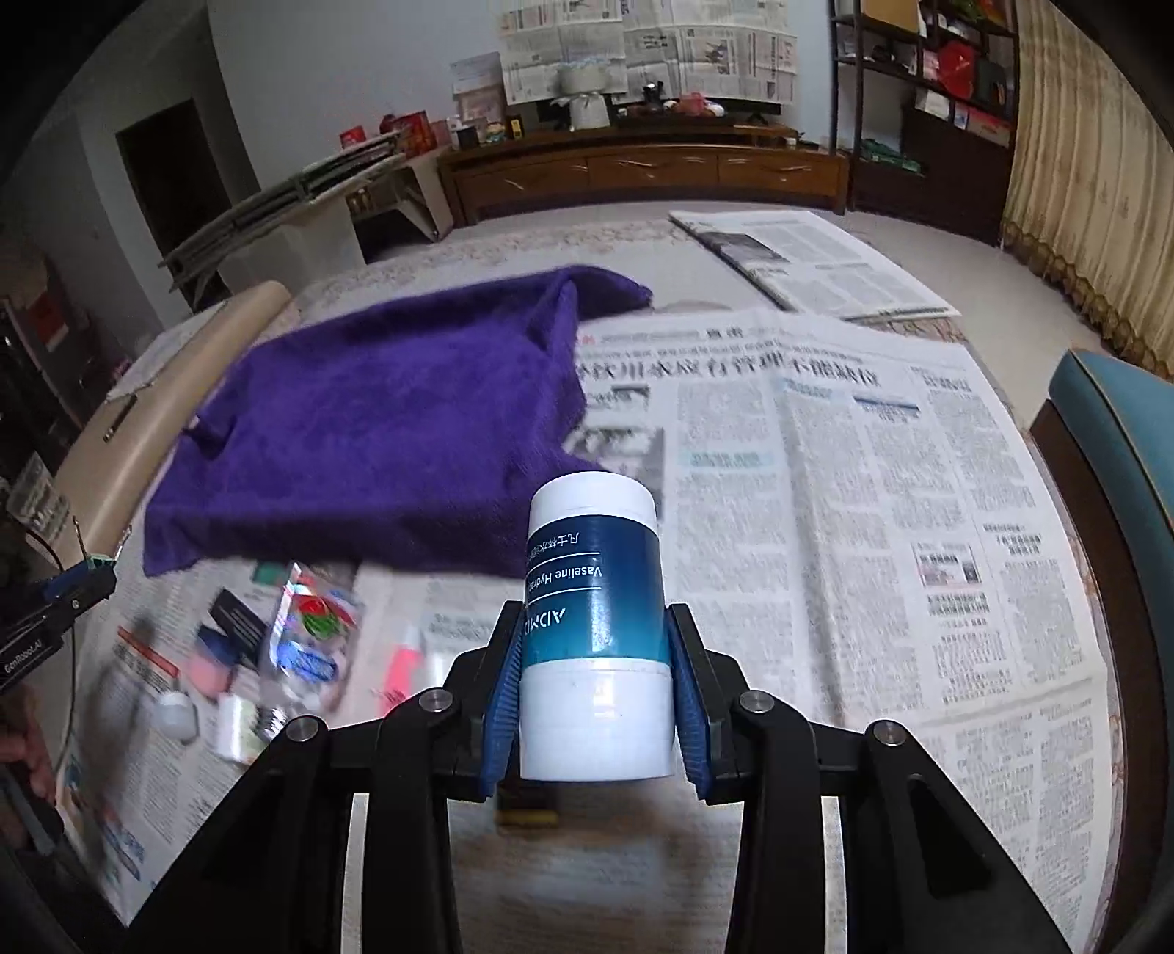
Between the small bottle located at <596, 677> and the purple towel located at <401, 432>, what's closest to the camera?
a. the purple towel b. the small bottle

b

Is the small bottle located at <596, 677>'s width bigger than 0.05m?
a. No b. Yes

a

